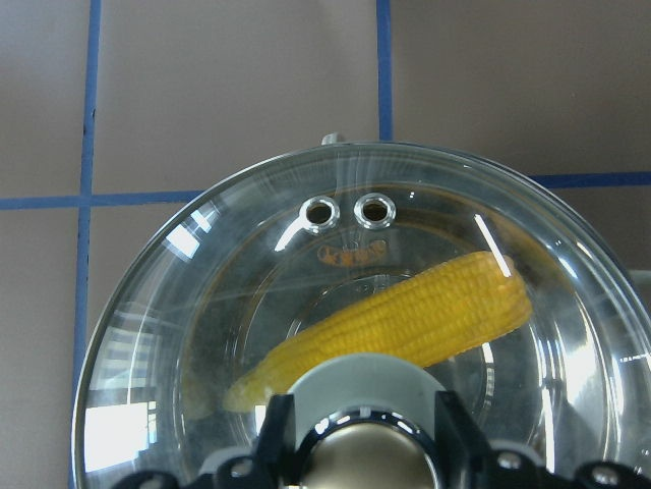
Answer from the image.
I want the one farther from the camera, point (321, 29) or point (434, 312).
point (321, 29)
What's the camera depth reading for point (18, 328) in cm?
37.6 centimetres
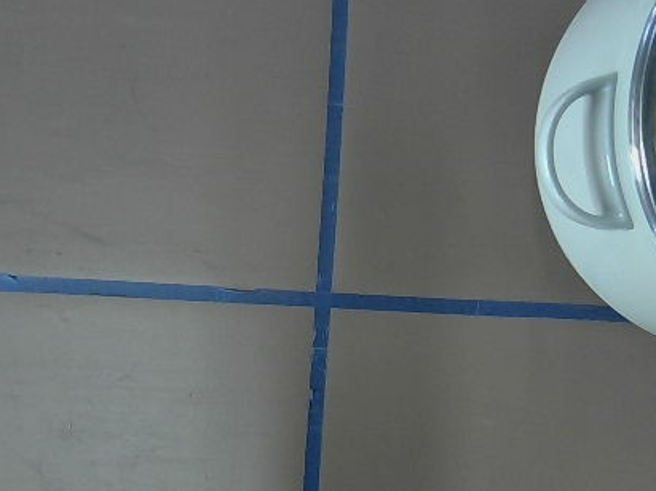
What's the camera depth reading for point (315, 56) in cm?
45.4 centimetres
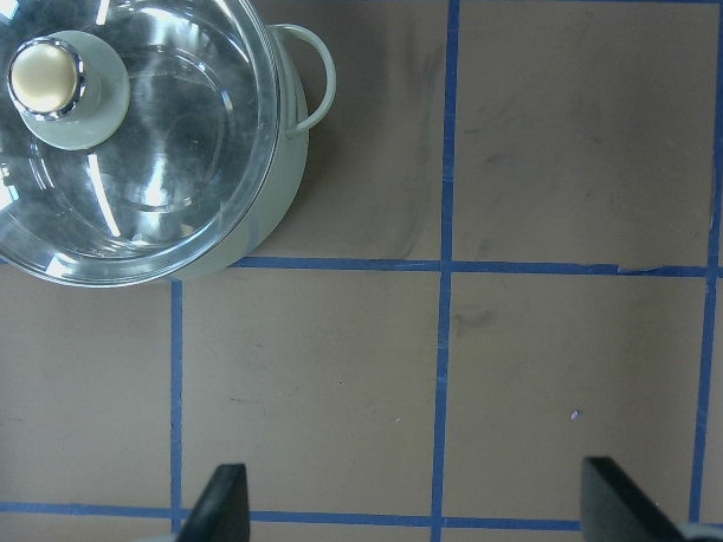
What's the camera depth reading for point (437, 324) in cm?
49.4 centimetres
